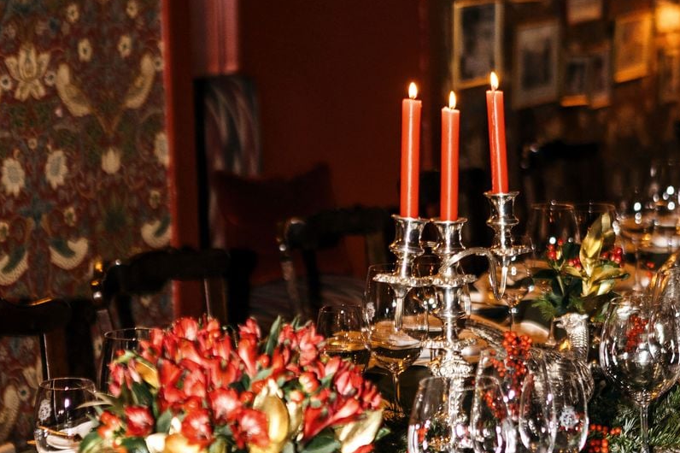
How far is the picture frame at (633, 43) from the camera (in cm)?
689.3
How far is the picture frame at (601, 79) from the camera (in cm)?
661.7
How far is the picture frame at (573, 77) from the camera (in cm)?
641.0
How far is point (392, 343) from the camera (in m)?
2.023
